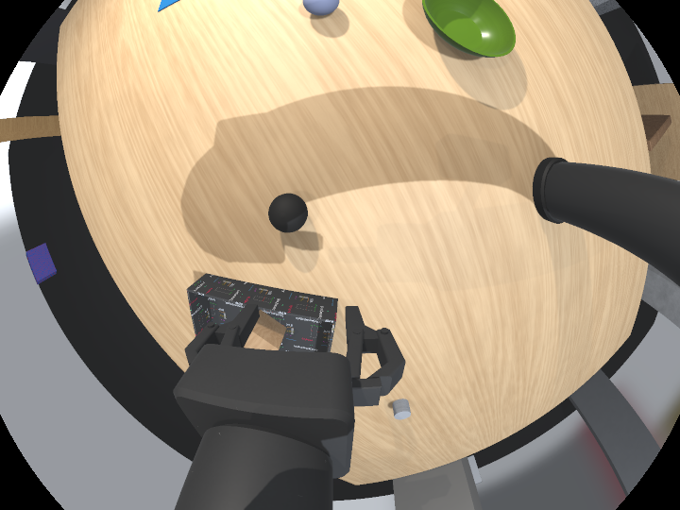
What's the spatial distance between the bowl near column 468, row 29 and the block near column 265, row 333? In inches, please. 17.8 in.
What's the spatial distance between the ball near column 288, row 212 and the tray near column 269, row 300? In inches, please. 4.1 in.
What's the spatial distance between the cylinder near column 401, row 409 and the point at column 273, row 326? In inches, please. 10.2 in.
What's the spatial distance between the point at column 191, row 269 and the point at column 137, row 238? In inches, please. 4.6 in.
